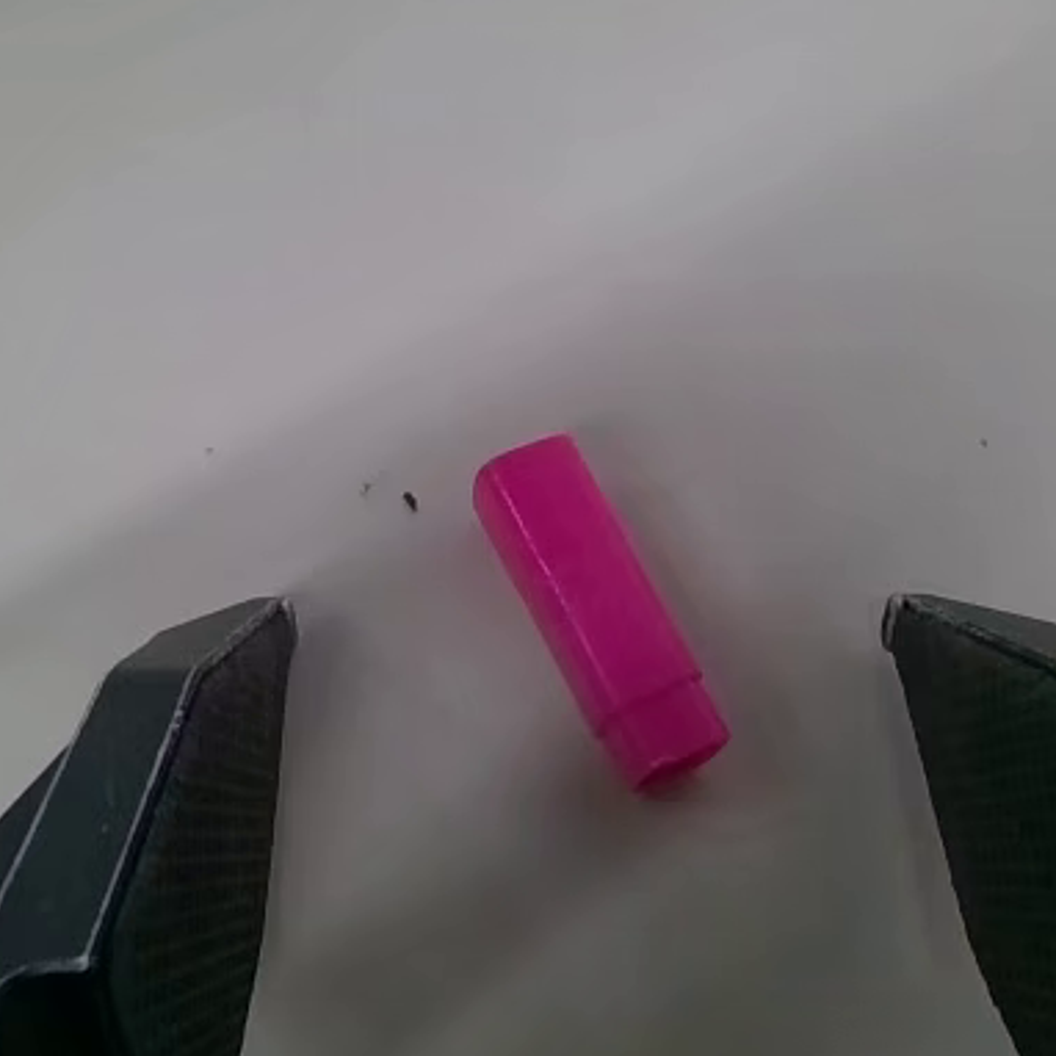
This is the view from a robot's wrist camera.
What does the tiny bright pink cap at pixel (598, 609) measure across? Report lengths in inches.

0.4in

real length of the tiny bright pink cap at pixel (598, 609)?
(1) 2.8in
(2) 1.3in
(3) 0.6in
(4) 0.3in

(2)

